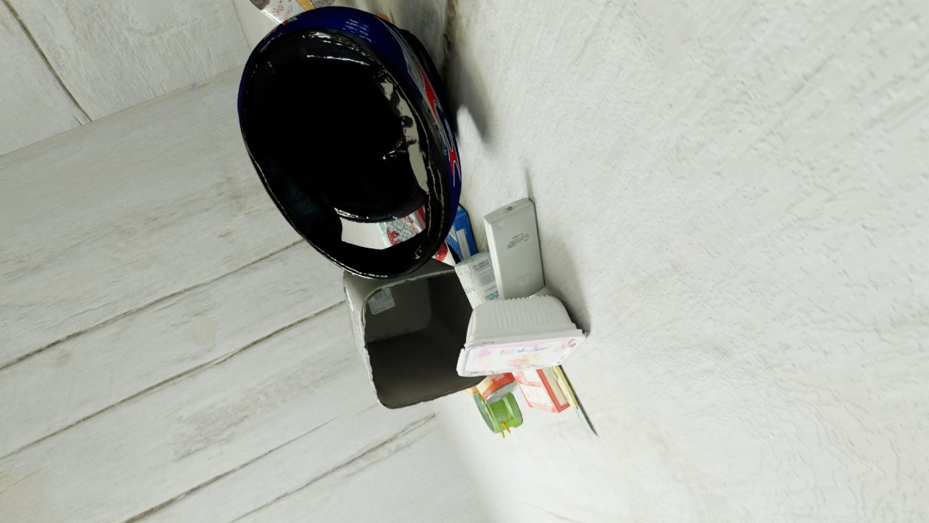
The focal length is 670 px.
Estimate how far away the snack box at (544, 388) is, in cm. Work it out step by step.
Edge pixels: (512, 372), (569, 407)
True size ≈ 9.7 cm
Size in pixels = √((569 - 512)² + (407 - 372)²) = 67 px
Distance from the camera = focal length × true size / size in pixels = 670 × 9.7 / 67 = 97.0 cm
